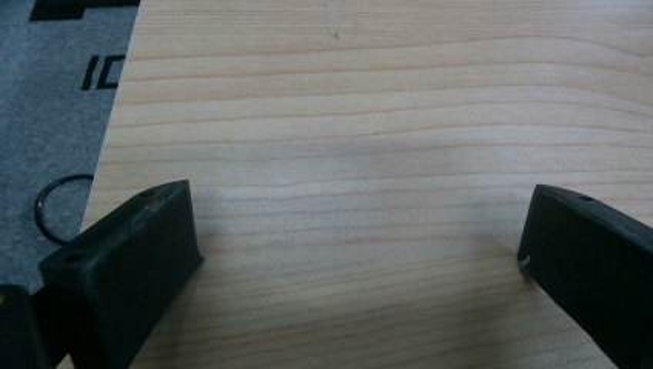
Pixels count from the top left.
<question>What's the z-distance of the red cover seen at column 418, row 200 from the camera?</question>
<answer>No red cover in view, so I can't say.</answer>
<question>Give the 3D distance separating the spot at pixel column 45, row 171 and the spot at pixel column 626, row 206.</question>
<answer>approx. 0.931 metres</answer>
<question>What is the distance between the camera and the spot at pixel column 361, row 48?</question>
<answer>approx. 0.131 metres</answer>
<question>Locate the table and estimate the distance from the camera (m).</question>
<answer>column 370, row 99, 0.121 metres</answer>
